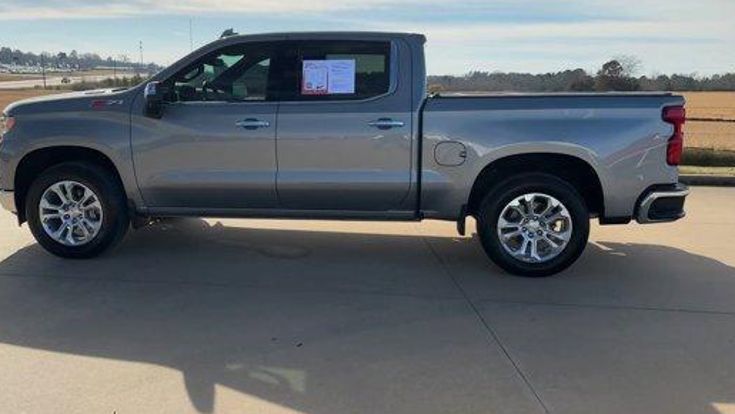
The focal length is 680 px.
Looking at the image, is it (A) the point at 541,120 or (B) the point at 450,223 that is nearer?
(A) the point at 541,120

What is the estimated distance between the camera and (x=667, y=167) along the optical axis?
210 inches

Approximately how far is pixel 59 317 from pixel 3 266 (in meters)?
1.45

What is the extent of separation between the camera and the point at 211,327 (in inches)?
170

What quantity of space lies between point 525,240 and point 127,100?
3421 mm

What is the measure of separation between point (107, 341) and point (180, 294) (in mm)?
908

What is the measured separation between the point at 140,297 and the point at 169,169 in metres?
1.20

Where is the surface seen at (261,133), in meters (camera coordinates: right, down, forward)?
(-0.85, -0.59, 5.45)

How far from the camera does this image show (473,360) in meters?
3.94

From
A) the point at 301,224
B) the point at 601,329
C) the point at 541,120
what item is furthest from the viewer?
the point at 301,224

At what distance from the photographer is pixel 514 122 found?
17.4 ft

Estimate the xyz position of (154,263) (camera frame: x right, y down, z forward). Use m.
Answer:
(-1.78, 0.47, 5.67)

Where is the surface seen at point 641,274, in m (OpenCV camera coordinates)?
(2.24, 0.55, 5.71)

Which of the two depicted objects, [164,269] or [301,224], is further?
[301,224]

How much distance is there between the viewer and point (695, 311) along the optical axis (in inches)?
191

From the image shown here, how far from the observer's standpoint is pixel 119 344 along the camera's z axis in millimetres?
4017

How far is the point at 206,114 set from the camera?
550 cm

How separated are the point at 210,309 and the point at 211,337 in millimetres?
514

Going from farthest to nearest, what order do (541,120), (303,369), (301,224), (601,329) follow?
(301,224) → (541,120) → (601,329) → (303,369)

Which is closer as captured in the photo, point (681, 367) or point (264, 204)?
point (681, 367)

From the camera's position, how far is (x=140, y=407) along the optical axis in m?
3.29

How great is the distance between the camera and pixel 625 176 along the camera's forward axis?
5356mm

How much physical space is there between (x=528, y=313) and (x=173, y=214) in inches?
118
